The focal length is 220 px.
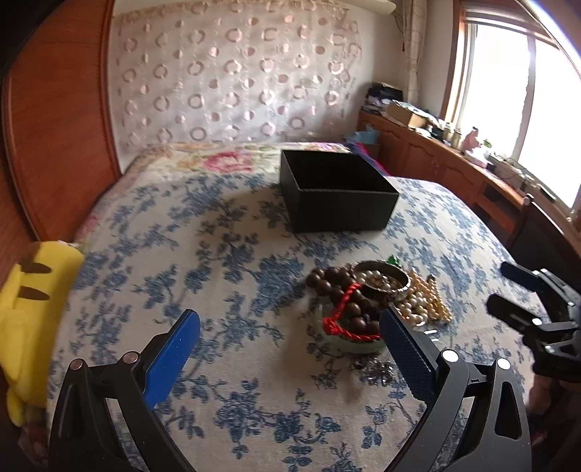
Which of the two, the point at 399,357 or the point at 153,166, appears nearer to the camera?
the point at 399,357

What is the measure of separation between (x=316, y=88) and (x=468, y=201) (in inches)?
63.84

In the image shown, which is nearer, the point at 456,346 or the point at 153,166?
the point at 456,346

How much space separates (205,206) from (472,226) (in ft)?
1.55

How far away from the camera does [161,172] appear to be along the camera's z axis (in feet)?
3.06

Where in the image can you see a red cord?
[347, 312]

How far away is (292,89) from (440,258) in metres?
2.06

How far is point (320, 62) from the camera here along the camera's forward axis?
151.7 cm

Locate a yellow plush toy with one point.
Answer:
[29, 309]

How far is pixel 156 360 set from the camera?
0.204 feet

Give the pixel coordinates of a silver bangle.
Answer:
(383, 281)

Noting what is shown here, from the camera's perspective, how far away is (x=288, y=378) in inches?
5.58

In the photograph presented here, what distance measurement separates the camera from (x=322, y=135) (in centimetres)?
203.7

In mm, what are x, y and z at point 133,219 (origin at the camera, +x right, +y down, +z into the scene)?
(-220, -39, 256)

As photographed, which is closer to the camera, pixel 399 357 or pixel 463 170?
pixel 399 357

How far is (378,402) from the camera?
127mm

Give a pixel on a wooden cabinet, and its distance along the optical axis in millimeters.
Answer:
(454, 171), 1100 millimeters

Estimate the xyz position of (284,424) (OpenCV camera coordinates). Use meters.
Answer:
(-0.004, 0.120, 0.115)

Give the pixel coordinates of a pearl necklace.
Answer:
(421, 298)

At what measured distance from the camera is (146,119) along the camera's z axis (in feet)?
4.86

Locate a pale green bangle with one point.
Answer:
[345, 345]

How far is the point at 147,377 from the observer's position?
0.178 ft

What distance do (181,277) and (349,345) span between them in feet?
0.53
